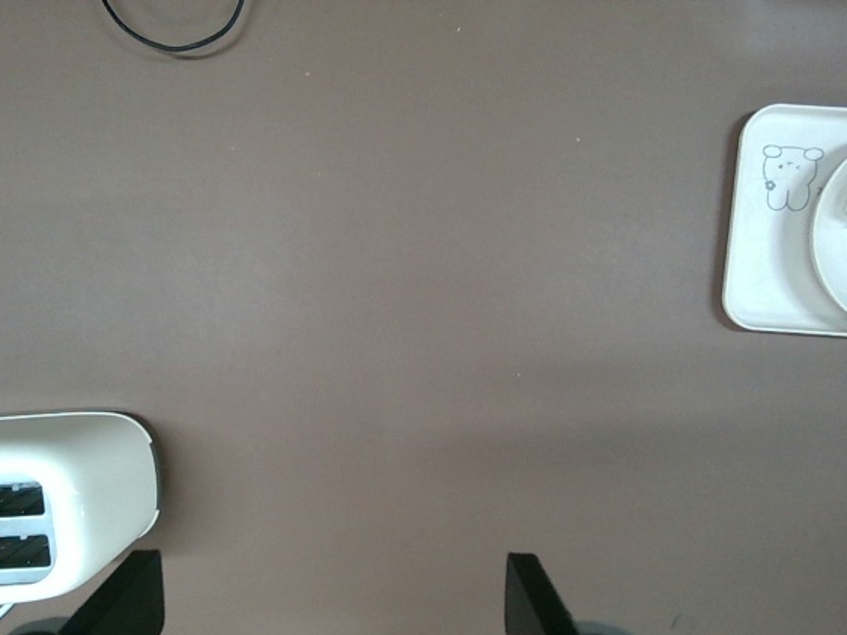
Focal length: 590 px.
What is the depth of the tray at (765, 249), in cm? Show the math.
Actual size ~ 22.3 cm
Edge pixels: (783, 332), (797, 105)
Size in the image = sqrt((797 - 783)**2 + (332 - 105)**2) = 227 px
Depth = focal length * actual size / size in the image = 590 * 22.3 / 227 = 58.0 cm
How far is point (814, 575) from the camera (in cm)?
60.8
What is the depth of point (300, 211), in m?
0.583
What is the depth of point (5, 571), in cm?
45.2
